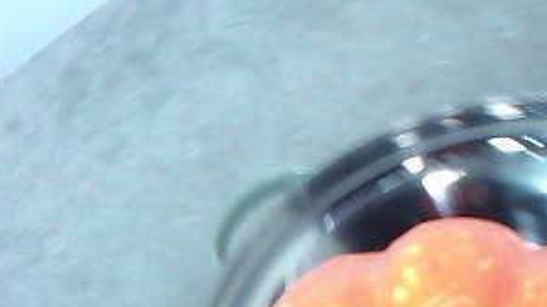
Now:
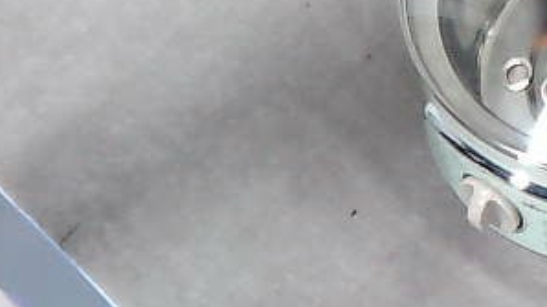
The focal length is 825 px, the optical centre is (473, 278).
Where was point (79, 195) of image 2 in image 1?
out of view
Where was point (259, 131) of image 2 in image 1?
out of view
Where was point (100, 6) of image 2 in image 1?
out of view
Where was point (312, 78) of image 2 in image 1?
out of view
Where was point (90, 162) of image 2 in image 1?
out of view
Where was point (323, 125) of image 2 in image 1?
out of view
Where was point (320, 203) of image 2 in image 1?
out of view
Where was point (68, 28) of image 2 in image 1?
out of view
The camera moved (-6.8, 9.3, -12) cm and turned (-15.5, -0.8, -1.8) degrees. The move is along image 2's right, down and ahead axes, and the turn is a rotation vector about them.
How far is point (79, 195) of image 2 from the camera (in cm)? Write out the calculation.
Same point in image 1: out of view, so can't triangulate
Estimated depth ≈ 59.7 cm
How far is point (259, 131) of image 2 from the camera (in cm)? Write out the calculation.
Same point in image 1: out of view, so can't triangulate
Estimated depth ≈ 58.7 cm
